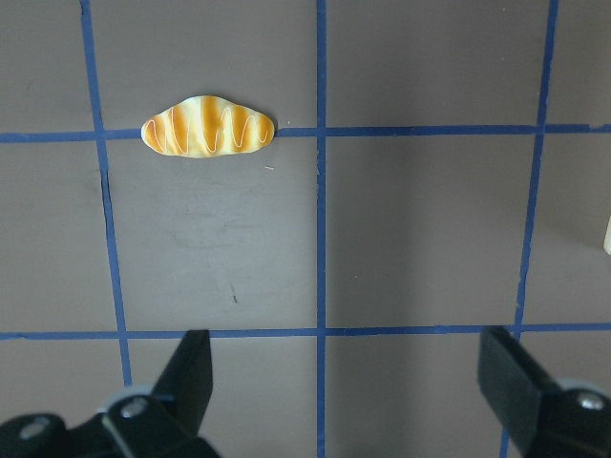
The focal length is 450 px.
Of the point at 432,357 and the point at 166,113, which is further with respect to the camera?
the point at 432,357

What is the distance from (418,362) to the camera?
1.815 ft

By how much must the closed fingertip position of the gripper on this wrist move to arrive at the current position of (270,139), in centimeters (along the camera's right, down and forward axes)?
(-5.6, -13.0, 30.8)

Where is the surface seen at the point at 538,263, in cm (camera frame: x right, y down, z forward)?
(26.4, 4.3, 52.3)

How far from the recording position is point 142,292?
0.526 meters

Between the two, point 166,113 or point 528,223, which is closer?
point 166,113

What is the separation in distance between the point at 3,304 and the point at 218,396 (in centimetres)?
27.8

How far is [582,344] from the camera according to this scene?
0.550 m

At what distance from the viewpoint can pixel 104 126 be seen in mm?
478

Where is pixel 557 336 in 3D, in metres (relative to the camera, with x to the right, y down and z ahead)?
(0.299, 0.134, 0.547)

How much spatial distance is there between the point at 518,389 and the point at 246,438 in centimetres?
53.4

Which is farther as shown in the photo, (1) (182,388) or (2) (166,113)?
(2) (166,113)

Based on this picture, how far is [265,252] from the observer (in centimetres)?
51.5

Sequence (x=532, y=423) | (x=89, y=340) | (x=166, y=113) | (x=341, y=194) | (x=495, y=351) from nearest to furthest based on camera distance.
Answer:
(x=532, y=423), (x=495, y=351), (x=166, y=113), (x=341, y=194), (x=89, y=340)

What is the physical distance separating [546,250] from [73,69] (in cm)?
55.7

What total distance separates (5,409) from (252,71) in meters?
0.521

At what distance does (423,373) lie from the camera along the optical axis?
557mm

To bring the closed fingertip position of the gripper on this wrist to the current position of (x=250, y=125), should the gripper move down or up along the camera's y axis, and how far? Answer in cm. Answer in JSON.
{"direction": "up", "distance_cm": 14.3}

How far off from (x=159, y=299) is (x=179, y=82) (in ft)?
0.812

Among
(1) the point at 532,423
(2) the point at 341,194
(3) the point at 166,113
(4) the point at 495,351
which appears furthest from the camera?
(2) the point at 341,194

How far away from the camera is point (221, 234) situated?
509 millimetres

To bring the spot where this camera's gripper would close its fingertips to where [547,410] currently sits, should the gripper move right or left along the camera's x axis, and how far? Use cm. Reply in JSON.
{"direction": "right", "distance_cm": 4.3}

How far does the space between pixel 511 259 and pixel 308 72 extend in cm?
31.3

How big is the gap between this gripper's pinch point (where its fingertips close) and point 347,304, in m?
0.379

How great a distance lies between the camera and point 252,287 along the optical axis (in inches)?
20.70

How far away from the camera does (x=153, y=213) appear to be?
0.502 metres

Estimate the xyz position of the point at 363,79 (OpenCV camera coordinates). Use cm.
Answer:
(5.2, -15.5, 46.9)
